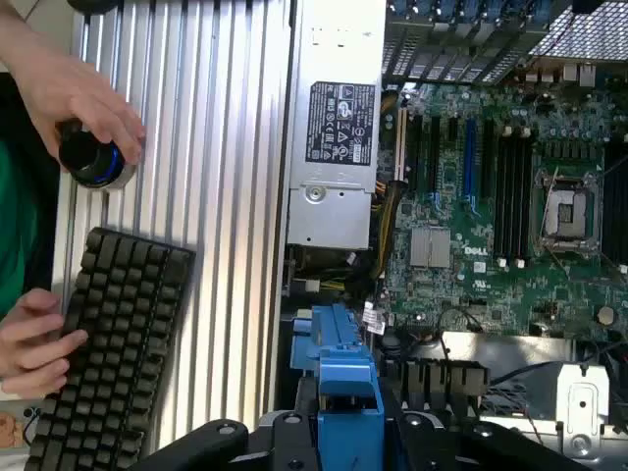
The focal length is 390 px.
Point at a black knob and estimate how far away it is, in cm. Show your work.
Position in the image: (94, 161)
Edge pixels: (76, 180), (99, 142)
Apparent span = sqrt((99 - 76)^2 + (180 - 142)^2) = 44 px
Actual span ≈ 5.0 cm
Depth = focal length * actual span / apparent span = 390 * 5.0 / 44 = 44.3 cm
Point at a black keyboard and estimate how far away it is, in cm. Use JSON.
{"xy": [119, 343], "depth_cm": 42.5}
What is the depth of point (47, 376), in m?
0.397
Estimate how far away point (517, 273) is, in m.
0.437
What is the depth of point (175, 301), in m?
0.433
